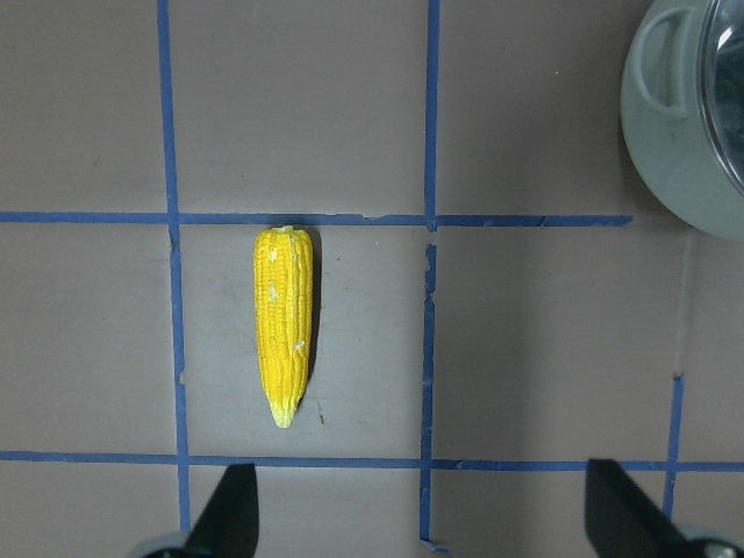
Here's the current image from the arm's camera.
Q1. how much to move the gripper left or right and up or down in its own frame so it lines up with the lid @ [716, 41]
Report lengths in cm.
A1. 20.5 cm to the right and 18.9 cm up

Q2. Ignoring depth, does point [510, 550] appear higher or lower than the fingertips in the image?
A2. lower

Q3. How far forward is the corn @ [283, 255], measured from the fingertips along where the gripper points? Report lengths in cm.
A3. 30.0 cm

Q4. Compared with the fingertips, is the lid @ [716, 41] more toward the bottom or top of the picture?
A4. top

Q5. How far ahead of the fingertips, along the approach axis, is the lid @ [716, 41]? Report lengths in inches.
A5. 8.2 in

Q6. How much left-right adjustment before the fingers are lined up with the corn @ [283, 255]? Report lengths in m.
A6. 0.092 m to the left

